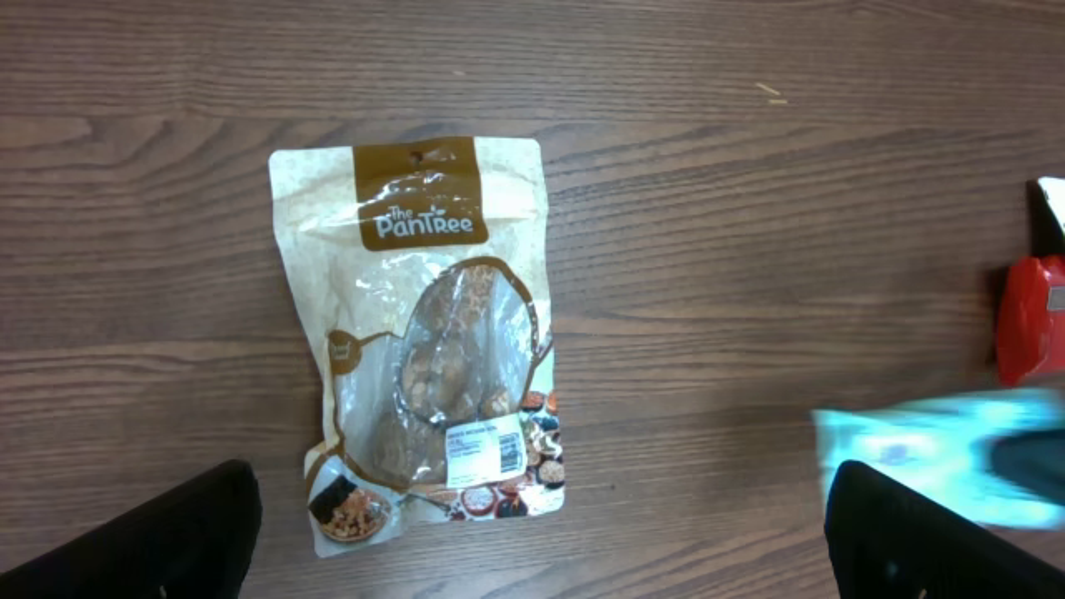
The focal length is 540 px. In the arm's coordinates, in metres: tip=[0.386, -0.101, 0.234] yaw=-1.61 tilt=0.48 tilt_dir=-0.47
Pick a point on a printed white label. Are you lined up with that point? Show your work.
Printed white label: at (486, 443)
Going straight down, the gripper lands at: (451, 349)
Offset right in the image ≈ 0.021 m
Offset up in the image ≈ -0.054 m
Image right, in the arm's axes = (cos(yaw), sin(yaw)) = (cos(-1.61), sin(-1.61)) = (-0.039, -0.999)
Image up, in the arm's axes = (-sin(yaw), cos(yaw)) = (0.999, -0.039)
Move = offset right × image right + offset up × image up = 0.021 × (-0.039, -0.999) + (-0.054) × (0.999, -0.039) = (-0.055, -0.019) m
New position = tip + move = (0.386, -0.101) + (-0.055, -0.019) = (0.331, -0.120) m
Length of the move = √((-0.055)² + (-0.019)²) = 0.058 m
Lined up (within 0.02 m)? 0.058 ≥ 0.02, so no
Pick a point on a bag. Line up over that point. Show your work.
Bag: at (411, 218)
Going straight down, the gripper lands at: (451, 349)
Offset right in the image ≈ -0.023 m
Offset up in the image ≈ 0.073 m
Image right, in the arm's axes = (cos(yaw), sin(yaw)) = (cos(-1.61), sin(-1.61)) = (-0.039, -0.999)
Image up, in the arm's axes = (-sin(yaw), cos(yaw)) = (0.999, -0.039)
Move = offset right × image right + offset up × image up = -0.023 × (-0.039, -0.999) + 0.073 × (0.999, -0.039) = (0.074, 0.020) m
New position = tip + move = (0.386, -0.101) + (0.074, 0.020) = (0.460, -0.081) m
Length of the move = √(0.074² + 0.020²) = 0.077 m
Lined up before moving (within 0.02 m)? 0.077 ≥ 0.02, so no
